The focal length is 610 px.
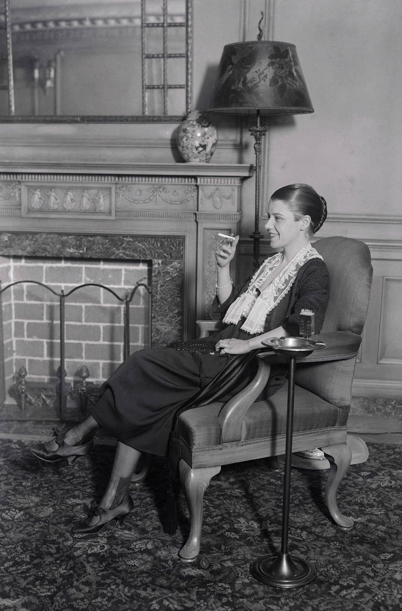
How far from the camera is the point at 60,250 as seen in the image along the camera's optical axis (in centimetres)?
355

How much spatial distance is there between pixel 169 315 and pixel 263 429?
1.48m

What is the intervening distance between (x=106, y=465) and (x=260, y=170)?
1764mm

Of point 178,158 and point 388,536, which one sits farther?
point 178,158

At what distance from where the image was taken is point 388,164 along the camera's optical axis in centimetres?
340

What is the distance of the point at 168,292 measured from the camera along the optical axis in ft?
11.5

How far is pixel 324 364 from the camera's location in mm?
2318

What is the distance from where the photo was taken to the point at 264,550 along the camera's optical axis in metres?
2.16

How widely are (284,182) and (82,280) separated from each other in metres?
1.34

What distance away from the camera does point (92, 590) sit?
1.92m

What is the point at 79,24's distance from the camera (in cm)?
342

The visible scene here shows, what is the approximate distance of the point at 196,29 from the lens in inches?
133

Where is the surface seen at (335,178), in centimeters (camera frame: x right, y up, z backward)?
(76, 71, -343)

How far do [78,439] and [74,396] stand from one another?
130 centimetres

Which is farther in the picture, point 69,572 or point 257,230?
point 257,230

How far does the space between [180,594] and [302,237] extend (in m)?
1.36

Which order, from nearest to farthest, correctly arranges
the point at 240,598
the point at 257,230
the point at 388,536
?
the point at 240,598
the point at 388,536
the point at 257,230

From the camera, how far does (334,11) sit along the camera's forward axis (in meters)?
3.29

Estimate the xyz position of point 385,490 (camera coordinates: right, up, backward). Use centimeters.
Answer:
(80, -80, -265)

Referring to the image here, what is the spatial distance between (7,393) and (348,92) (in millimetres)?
2683

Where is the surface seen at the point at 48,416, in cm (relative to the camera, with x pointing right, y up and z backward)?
(-88, -64, -353)

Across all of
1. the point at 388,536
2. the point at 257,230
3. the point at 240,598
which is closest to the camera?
the point at 240,598
